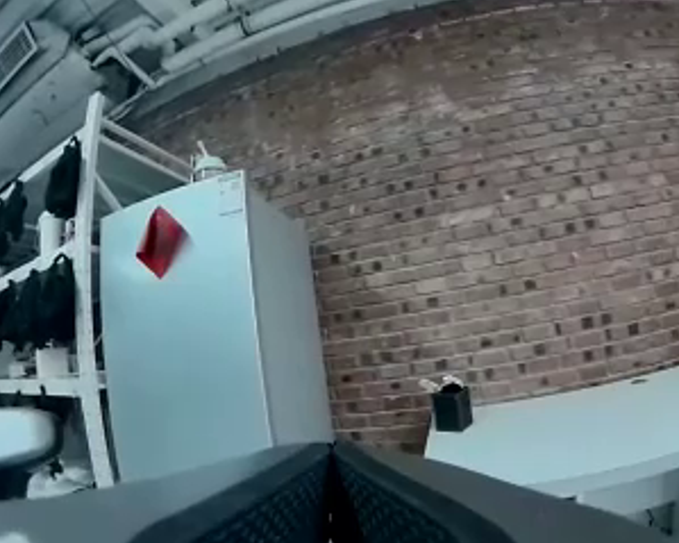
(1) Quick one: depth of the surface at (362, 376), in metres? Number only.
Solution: 1.27
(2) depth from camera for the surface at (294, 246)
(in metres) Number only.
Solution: 1.14
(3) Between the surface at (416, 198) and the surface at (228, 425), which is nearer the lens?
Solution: surface at (228, 425)
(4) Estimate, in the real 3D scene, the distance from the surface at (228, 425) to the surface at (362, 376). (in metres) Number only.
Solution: 0.64
